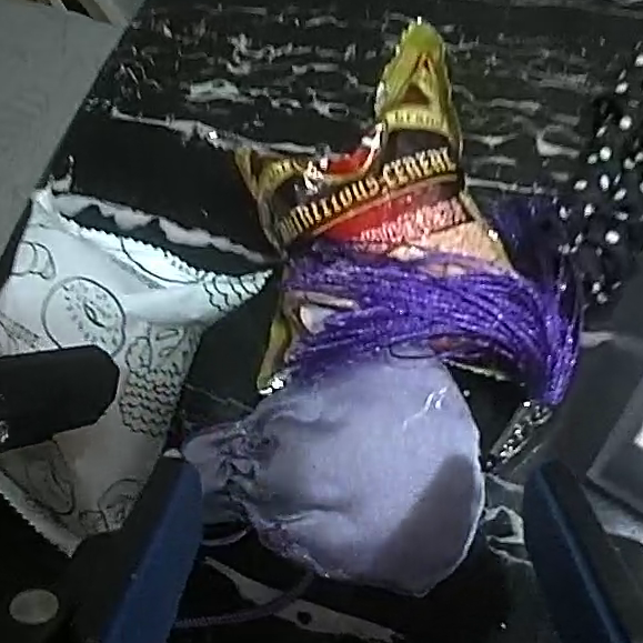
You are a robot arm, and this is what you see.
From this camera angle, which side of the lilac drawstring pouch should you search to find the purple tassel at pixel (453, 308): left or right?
right
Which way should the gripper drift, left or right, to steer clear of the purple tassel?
left
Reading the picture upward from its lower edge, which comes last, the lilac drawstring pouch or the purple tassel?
the purple tassel
